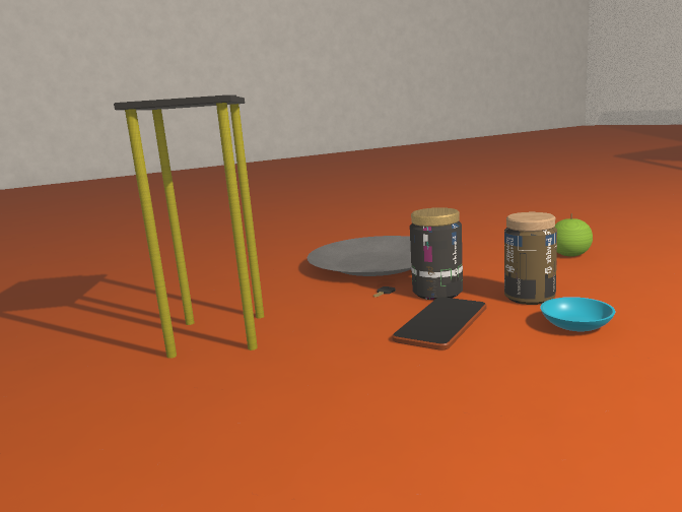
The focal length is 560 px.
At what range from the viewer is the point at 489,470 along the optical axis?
446mm

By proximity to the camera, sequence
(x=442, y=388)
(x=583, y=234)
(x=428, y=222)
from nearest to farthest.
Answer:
1. (x=442, y=388)
2. (x=428, y=222)
3. (x=583, y=234)

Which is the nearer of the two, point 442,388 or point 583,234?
point 442,388

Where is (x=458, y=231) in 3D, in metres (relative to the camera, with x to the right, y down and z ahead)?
(0.173, -0.037, 0.819)

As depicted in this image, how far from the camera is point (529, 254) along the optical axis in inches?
30.16

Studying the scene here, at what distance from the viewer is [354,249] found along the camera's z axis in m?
1.139

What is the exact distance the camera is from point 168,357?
0.711 meters

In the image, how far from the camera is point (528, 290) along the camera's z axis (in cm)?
78.0

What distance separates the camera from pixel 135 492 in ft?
1.506

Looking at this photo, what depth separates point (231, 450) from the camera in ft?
1.655

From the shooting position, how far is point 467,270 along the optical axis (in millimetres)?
971

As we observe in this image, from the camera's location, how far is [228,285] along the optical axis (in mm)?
994

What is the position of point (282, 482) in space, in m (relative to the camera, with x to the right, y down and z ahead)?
(-0.047, 0.183, 0.455)

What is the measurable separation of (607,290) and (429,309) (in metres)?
0.277

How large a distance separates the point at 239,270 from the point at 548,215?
0.434m

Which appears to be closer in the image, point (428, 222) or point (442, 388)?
point (442, 388)

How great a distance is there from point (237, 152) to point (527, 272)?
1.418 feet

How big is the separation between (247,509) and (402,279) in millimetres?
572

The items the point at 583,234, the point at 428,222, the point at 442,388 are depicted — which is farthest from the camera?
the point at 583,234

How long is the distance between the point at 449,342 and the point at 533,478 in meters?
0.249

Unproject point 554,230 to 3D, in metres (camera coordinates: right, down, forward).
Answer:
(0.298, -0.036, 0.771)

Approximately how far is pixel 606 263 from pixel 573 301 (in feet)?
0.849

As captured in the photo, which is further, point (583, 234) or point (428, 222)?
point (583, 234)
